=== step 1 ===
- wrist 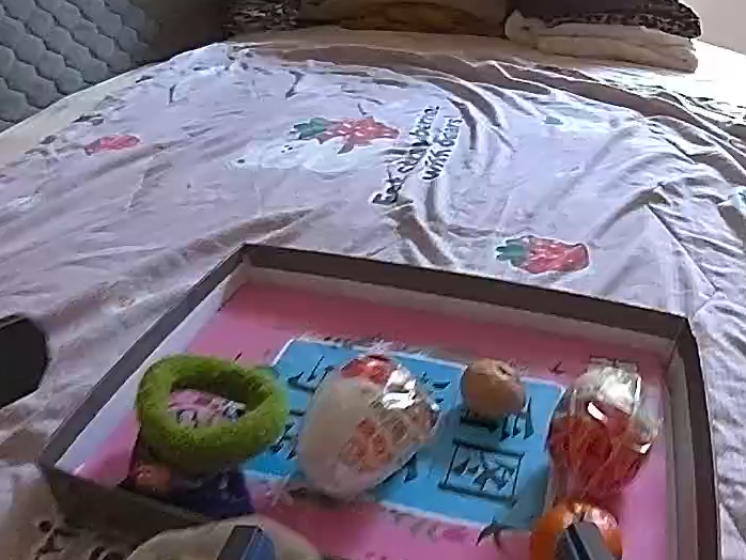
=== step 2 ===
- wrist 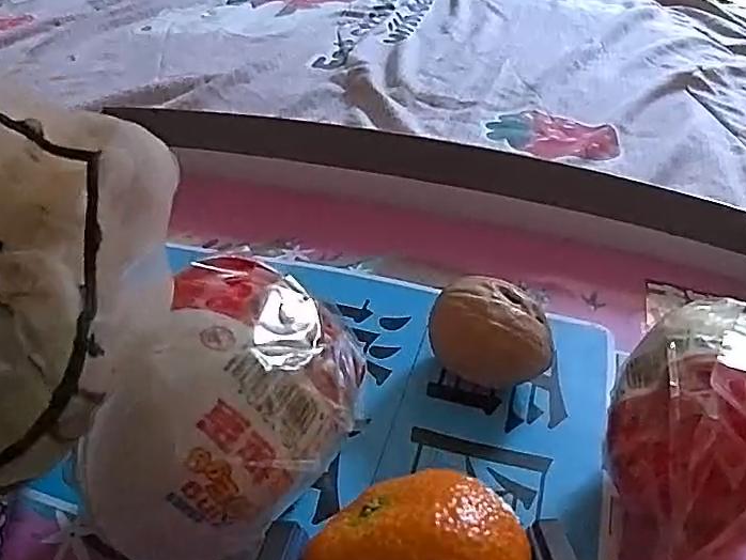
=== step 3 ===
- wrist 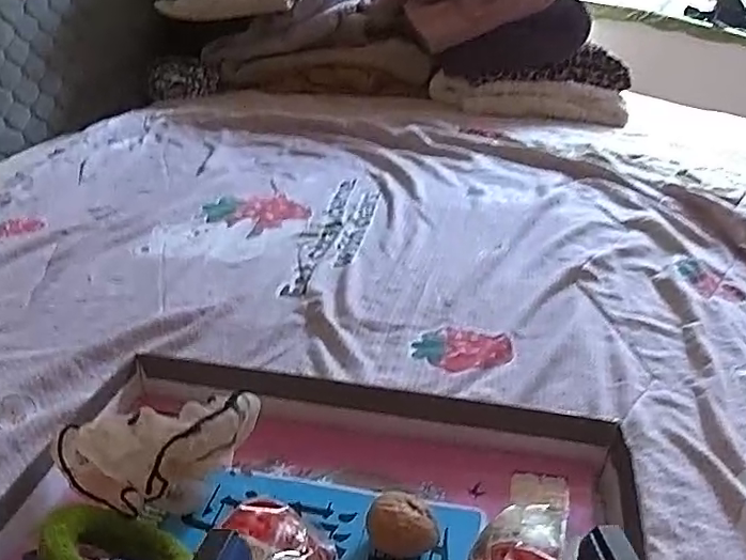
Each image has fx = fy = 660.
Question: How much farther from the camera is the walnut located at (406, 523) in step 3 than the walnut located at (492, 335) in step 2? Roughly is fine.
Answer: 122mm.

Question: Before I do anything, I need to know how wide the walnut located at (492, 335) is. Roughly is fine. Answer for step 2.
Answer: About 35mm.

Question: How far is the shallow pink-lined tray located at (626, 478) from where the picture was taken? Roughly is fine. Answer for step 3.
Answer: About 333mm.

